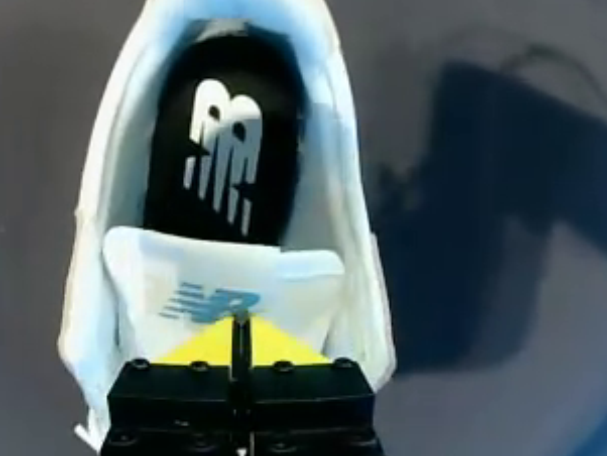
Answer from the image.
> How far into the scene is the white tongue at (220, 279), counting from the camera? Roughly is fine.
12 cm
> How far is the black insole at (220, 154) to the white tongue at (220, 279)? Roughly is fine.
6 cm
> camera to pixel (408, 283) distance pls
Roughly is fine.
23 cm
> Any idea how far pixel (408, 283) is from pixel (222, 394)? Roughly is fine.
17 cm
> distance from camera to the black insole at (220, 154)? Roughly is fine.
16 cm
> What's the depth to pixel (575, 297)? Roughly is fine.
26 cm
